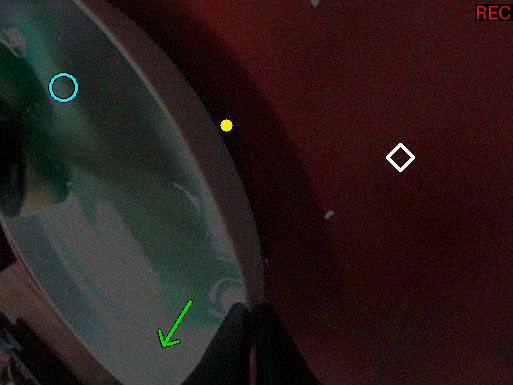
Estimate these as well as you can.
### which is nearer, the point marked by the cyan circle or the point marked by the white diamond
the point marked by the white diamond

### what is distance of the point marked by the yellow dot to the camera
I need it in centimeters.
about 10cm

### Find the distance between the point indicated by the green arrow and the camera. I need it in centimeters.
about 15cm

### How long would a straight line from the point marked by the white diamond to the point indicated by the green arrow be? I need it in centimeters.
about 13cm

